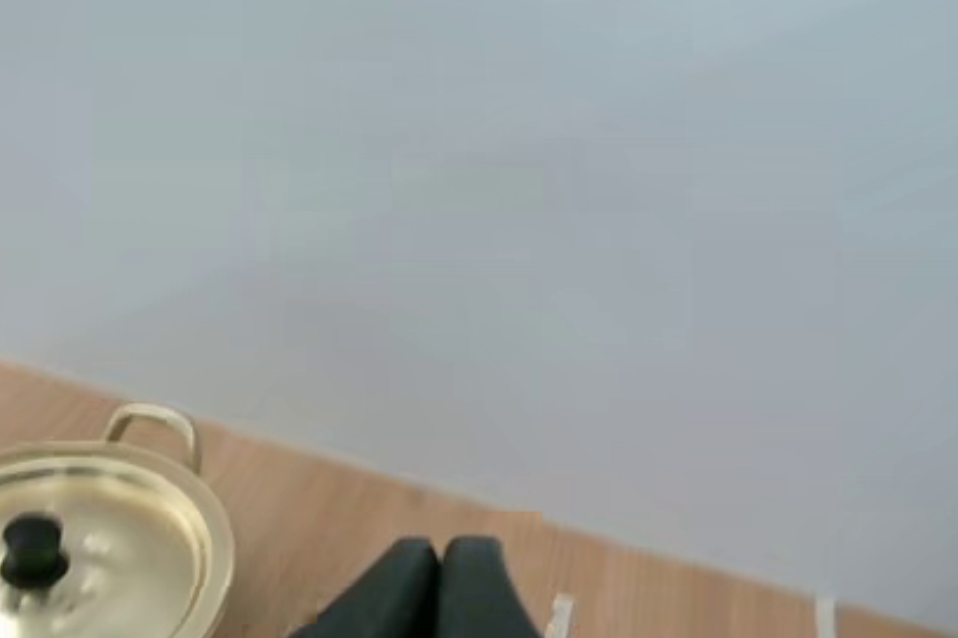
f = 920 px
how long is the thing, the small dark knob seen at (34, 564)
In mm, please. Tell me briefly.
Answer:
The actual length of the small dark knob seen at (34, 564) is close to 33 millimetres.
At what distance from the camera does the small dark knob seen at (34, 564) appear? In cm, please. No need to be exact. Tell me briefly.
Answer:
The depth of the small dark knob seen at (34, 564) is 40 centimetres.
